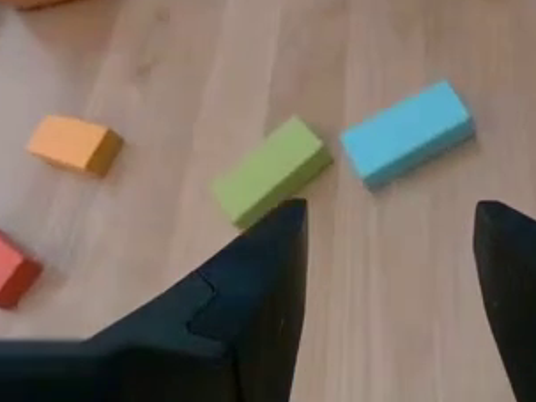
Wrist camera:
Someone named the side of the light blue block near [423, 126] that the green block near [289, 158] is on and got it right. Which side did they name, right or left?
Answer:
left
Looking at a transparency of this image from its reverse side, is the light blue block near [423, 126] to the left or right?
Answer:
left
